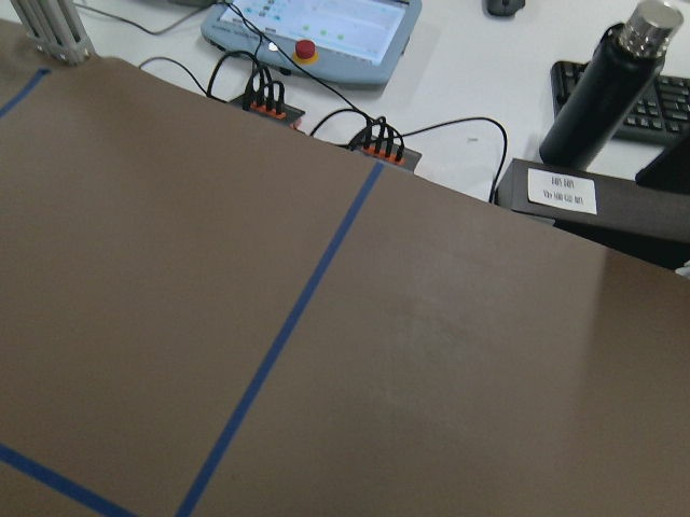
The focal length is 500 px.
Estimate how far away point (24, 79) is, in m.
0.54
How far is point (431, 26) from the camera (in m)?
0.76
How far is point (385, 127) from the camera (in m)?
0.59
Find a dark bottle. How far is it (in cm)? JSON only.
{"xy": [609, 91], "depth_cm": 52.2}
